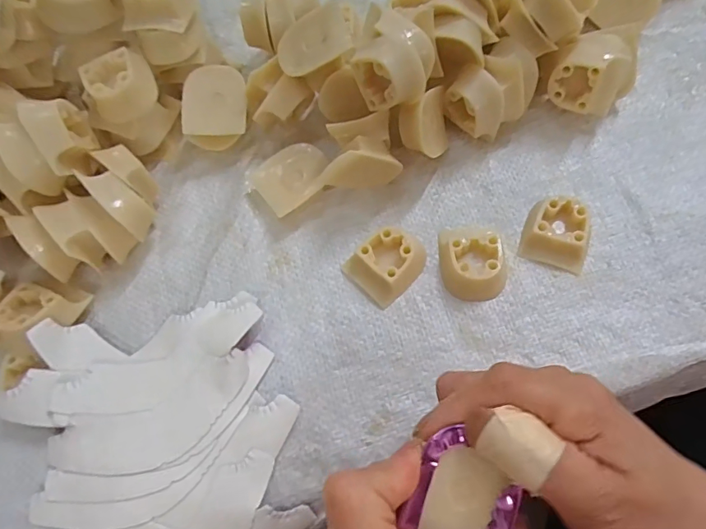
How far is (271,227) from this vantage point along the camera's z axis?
1.006ft

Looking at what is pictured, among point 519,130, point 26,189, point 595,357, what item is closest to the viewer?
point 595,357

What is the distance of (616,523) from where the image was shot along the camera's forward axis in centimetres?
15.6

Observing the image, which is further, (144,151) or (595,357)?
(144,151)

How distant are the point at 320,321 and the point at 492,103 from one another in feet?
0.548

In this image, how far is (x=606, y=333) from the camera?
0.848ft

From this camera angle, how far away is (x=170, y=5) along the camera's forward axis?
289 mm

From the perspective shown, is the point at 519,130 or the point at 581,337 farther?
the point at 519,130

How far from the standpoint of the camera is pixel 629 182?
289 millimetres

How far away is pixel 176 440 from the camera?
26.0 centimetres

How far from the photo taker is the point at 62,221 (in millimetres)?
278

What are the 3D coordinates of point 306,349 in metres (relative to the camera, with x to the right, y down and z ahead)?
(-0.027, 0.049, 0.277)

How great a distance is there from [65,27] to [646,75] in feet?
1.253

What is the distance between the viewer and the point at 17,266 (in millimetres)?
311

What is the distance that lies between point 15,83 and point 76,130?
0.078m

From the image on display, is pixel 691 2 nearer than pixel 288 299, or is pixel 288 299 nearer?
pixel 288 299

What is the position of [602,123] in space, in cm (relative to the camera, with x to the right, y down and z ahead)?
(16.7, -9.4, 30.3)

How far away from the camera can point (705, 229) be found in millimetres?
269

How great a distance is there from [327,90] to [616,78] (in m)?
0.178

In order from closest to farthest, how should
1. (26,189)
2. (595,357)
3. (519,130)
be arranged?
(595,357)
(26,189)
(519,130)

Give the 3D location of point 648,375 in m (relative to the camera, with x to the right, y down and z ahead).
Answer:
(0.162, 0.061, 0.247)

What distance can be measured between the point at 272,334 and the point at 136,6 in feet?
0.690

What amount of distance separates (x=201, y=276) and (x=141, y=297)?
39 millimetres
